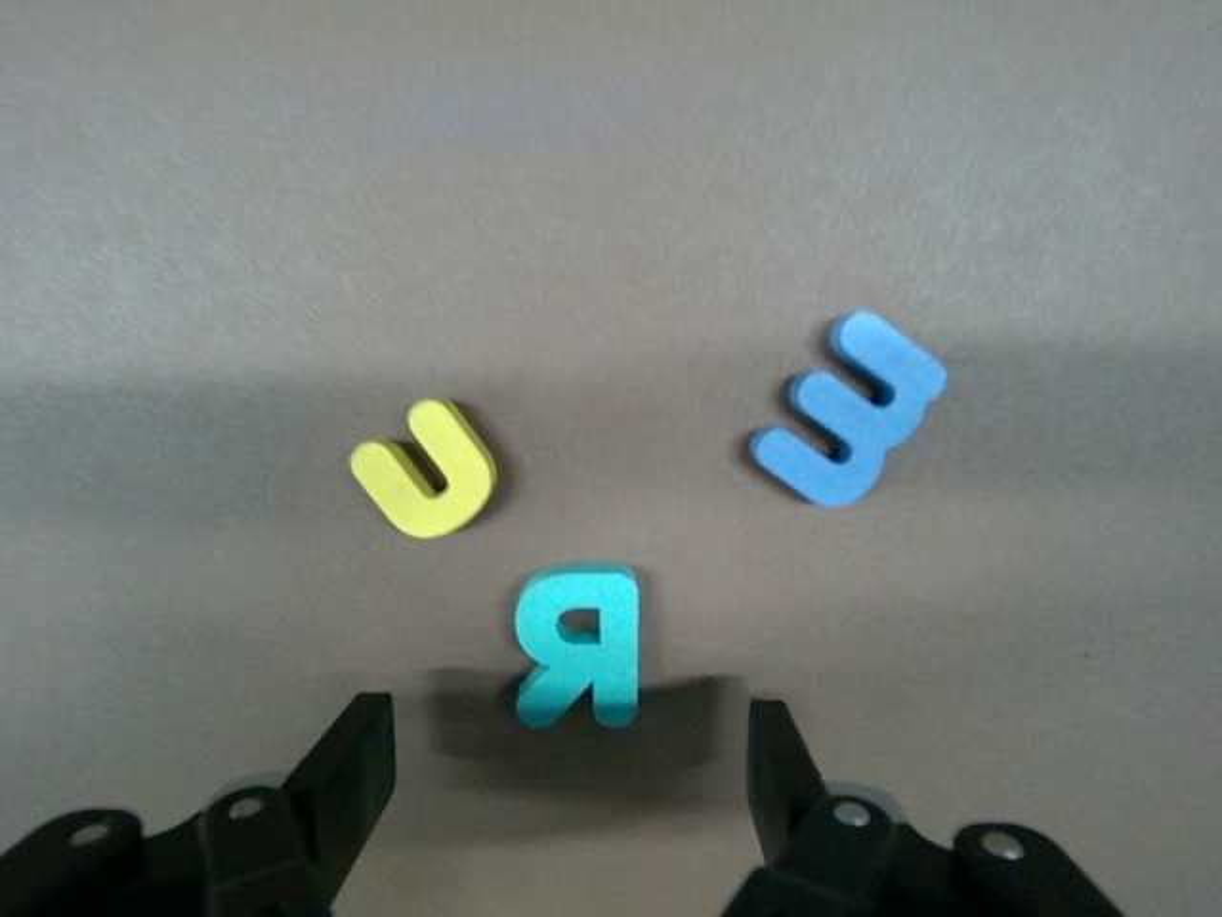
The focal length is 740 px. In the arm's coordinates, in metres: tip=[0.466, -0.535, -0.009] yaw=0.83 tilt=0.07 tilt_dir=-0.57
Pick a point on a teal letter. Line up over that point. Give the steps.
Teal letter: pixel (577, 646)
Where the gripper would land: (570, 743)
Error right in the picture ≈ 0.003 m
Error up in the picture ≈ 0.025 m
Picture right, in the arm's axes = (cos(yaw), sin(yaw)) = (cos(0.83), sin(0.83)) = (0.675, 0.738)
Picture up, in the arm's axes = (-sin(yaw), cos(yaw)) = (-0.738, 0.675)
Move = error right · picture right + error up · picture up = 0.003 · (0.675, 0.738) + 0.025 · (-0.738, 0.675) = (-0.016, 0.019) m
New position = tip + move = (0.466, -0.535) + (-0.016, 0.019) = (0.450, -0.516) m
Length of the move = √((-0.016)² + 0.019²) = 0.025 m
Lined up already (within 0.02 m)? 0.025 ≥ 0.02, so no
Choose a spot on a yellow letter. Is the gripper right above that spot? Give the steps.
Yellow letter: pixel (449, 503)
Where the gripper would land: (570, 743)
Error right in the picture ≈ -0.021 m
Error up in the picture ≈ 0.058 m
Picture right, in the arm's axes = (cos(yaw), sin(yaw)) = (cos(0.83), sin(0.83)) = (0.675, 0.738)
Picture up, in the arm's axes = (-sin(yaw), cos(yaw)) = (-0.738, 0.675)
Move = error right · picture right + error up · picture up = -0.021 · (0.675, 0.738) + 0.058 · (-0.738, 0.675) = (-0.057, 0.024) m
New position = tip + move = (0.466, -0.535) + (-0.057, 0.024) = (0.409, -0.511) m
Length of the move = √((-0.057)² + 0.024²) = 0.062 m
Lined up (within 0.02 m)? 0.062 ≥ 0.02, so no
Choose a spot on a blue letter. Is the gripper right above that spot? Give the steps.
Blue letter: pixel (850, 407)
Where the gripper would land: (570, 743)
Error right in the picture ≈ 0.059 m
Error up in the picture ≈ 0.074 m
Picture right, in the arm's axes = (cos(yaw), sin(yaw)) = (cos(0.83), sin(0.83)) = (0.675, 0.738)
Picture up, in the arm's axes = (-sin(yaw), cos(yaw)) = (-0.738, 0.675)
Move = error right · picture right + error up · picture up = 0.059 · (0.675, 0.738) + 0.074 · (-0.738, 0.675) = (-0.015, 0.093) m
New position = tip + move = (0.466, -0.535) + (-0.015, 0.093) = (0.451, -0.442) m
Length of the move = √((-0.015)² + 0.093²) = 0.094 m
Lined up (within 0.02 m)? 0.094 ≥ 0.02, so no
